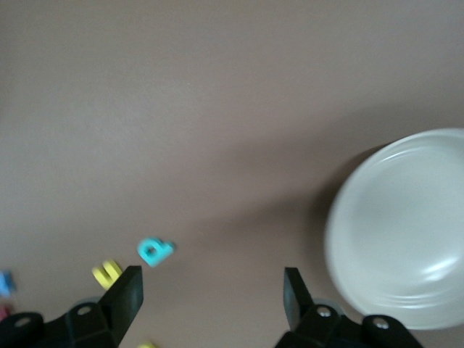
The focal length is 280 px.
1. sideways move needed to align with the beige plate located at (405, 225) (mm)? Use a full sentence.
The off-center distance of the beige plate located at (405, 225) from the gripper centerline is 187 mm right.
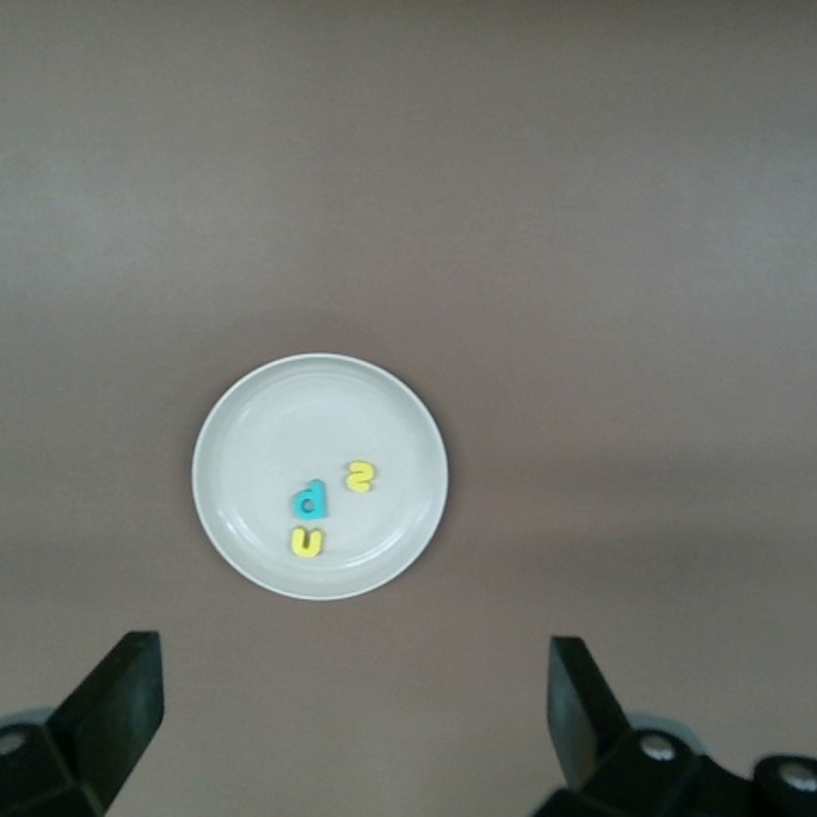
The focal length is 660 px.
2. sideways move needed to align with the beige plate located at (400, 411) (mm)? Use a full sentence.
The off-center distance of the beige plate located at (400, 411) from the gripper centerline is 11 mm right.
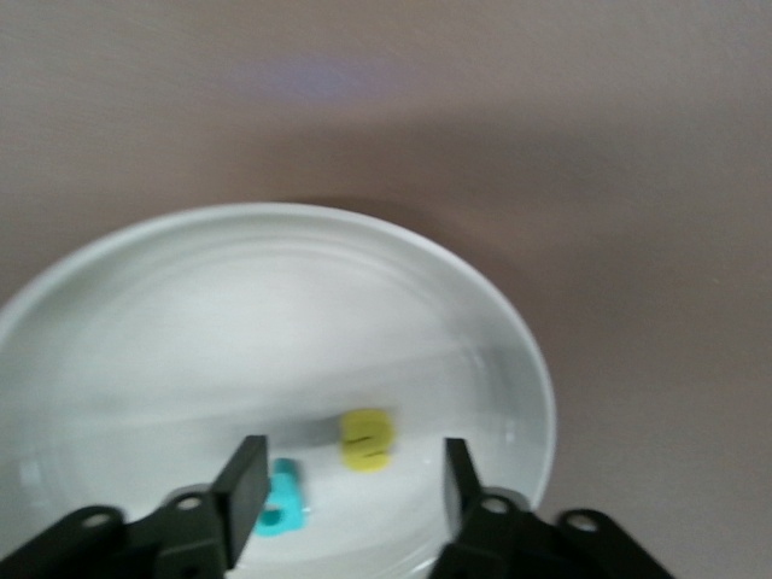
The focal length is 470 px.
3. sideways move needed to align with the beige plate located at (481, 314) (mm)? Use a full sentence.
The off-center distance of the beige plate located at (481, 314) from the gripper centerline is 42 mm right.
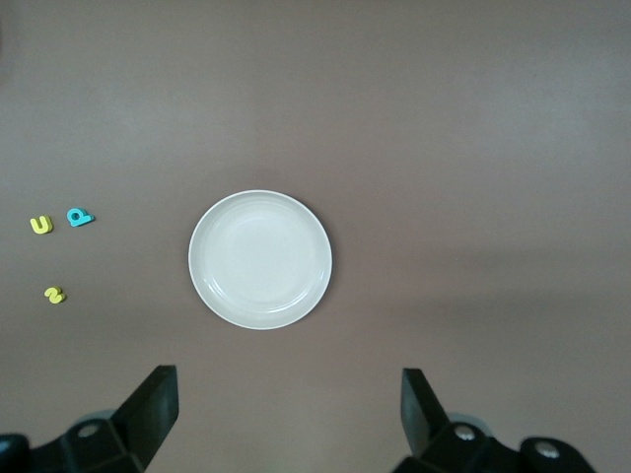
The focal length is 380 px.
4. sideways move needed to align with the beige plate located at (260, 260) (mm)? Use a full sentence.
The off-center distance of the beige plate from the gripper centerline is 67 mm left.
